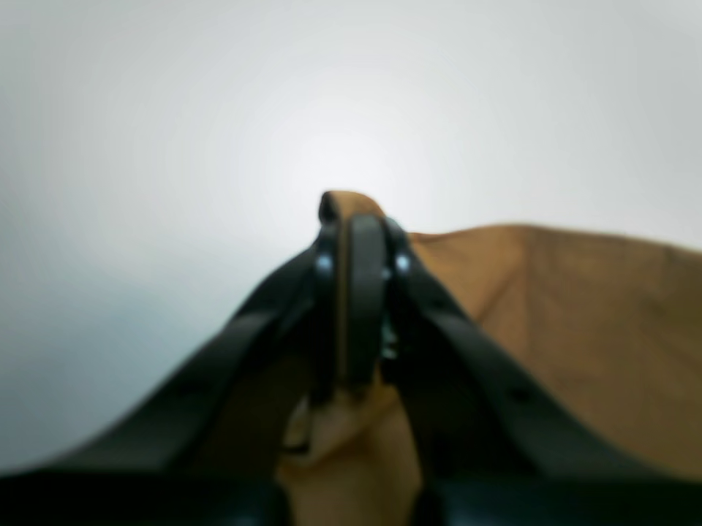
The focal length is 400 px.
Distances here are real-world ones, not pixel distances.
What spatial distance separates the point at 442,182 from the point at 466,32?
3.06 inches

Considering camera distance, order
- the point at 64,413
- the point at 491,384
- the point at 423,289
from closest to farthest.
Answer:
the point at 491,384, the point at 423,289, the point at 64,413

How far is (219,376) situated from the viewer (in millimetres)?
63

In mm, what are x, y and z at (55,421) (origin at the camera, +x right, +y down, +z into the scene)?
(-103, 55, 137)

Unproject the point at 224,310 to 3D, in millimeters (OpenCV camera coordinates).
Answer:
(-47, 18, 148)

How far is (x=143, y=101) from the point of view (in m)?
0.170

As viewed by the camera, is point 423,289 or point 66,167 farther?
point 66,167

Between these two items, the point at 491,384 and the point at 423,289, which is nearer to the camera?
the point at 491,384

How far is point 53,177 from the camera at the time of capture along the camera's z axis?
0.159 metres

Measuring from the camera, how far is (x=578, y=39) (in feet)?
0.608

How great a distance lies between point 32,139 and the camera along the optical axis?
16.3cm

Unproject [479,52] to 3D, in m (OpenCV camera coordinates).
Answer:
(0.059, -0.096, 0.181)

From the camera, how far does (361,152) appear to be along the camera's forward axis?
0.166 metres

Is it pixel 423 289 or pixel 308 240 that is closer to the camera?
pixel 423 289

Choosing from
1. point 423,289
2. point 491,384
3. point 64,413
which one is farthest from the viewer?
point 64,413

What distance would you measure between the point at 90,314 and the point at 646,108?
247 mm

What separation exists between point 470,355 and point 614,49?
0.632 feet

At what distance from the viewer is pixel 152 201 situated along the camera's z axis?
0.158m

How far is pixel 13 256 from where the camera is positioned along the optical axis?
151mm

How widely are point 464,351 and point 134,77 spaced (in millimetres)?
181

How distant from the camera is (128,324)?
0.146 meters

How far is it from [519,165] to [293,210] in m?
0.096
